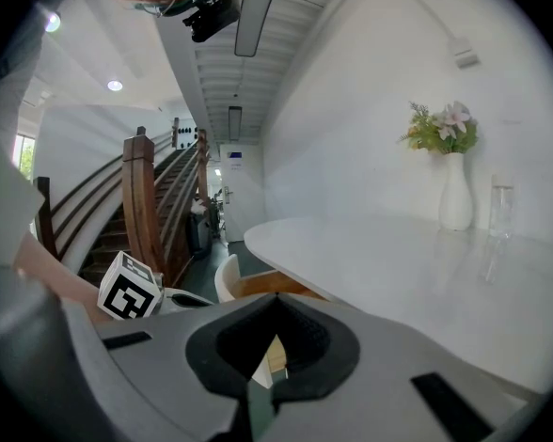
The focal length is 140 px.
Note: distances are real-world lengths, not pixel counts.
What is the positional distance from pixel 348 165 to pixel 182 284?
1948 millimetres

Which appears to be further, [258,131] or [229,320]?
[258,131]

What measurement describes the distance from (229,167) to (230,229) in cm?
126.3

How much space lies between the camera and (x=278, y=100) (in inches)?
69.04

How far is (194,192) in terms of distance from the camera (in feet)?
7.593

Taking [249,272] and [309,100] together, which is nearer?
[309,100]

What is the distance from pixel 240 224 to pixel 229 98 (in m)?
2.346

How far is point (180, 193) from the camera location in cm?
154.3

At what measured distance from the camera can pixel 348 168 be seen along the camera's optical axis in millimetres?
767

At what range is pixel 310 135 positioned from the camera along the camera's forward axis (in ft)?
3.656

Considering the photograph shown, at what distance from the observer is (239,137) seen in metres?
2.894

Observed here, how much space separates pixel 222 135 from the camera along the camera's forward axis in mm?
3221

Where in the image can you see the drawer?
(261,285)

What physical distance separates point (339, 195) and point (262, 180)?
2.267m

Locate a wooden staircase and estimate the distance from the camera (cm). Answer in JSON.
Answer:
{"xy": [150, 209], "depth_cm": 73.4}

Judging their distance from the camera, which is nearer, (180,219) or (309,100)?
(309,100)

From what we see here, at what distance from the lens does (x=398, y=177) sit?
48.0 cm

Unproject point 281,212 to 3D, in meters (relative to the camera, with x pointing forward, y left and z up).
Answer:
(2.025, -0.073, 0.128)

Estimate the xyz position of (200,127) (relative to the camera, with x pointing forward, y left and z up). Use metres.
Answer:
(2.374, 1.512, 1.873)
